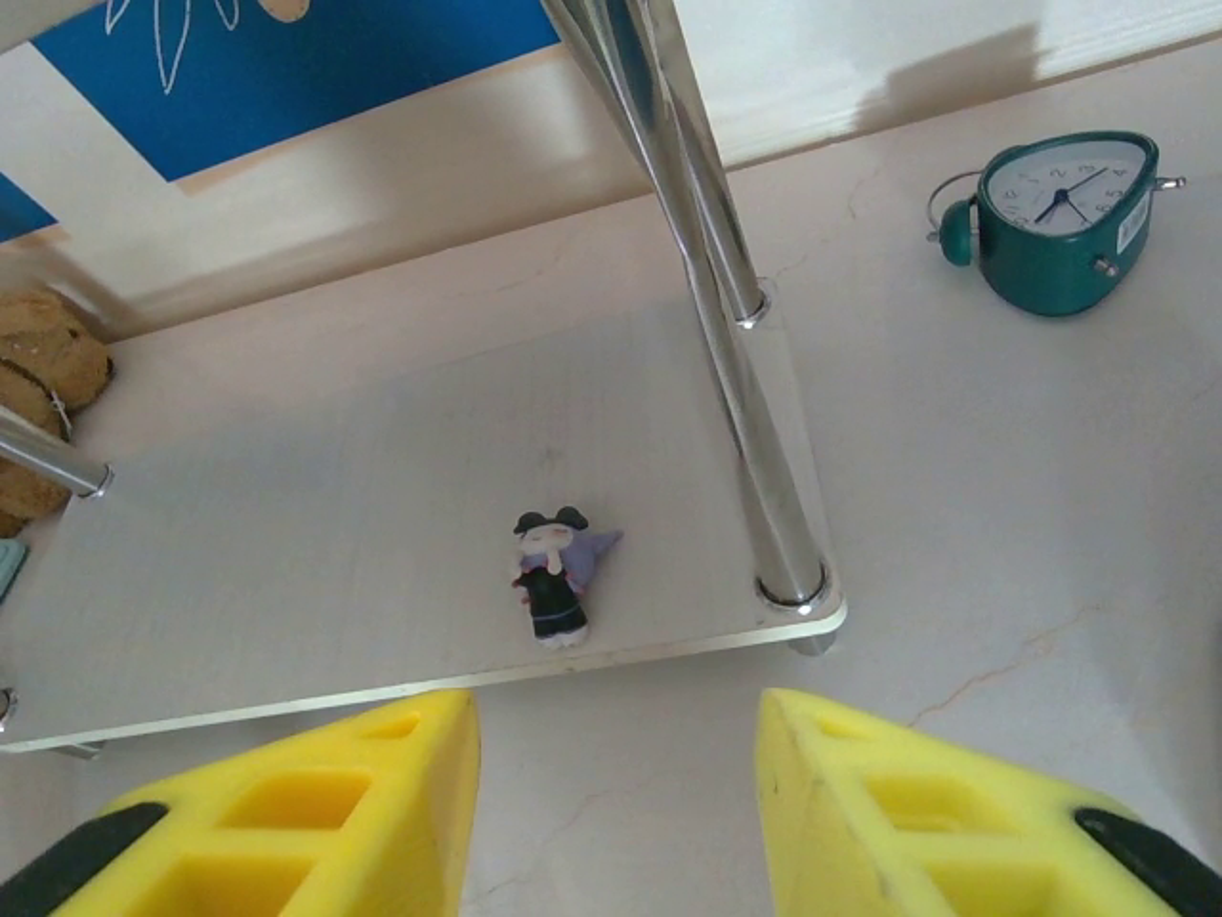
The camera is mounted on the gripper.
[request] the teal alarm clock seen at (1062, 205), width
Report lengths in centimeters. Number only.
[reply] 9.1
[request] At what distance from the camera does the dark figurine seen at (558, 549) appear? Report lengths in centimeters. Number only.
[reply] 31.9
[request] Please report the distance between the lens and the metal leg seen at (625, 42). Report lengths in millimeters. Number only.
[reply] 128
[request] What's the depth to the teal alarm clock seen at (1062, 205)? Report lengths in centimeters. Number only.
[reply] 37.9
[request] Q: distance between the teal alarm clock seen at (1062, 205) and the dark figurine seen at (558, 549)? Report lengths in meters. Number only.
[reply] 0.309
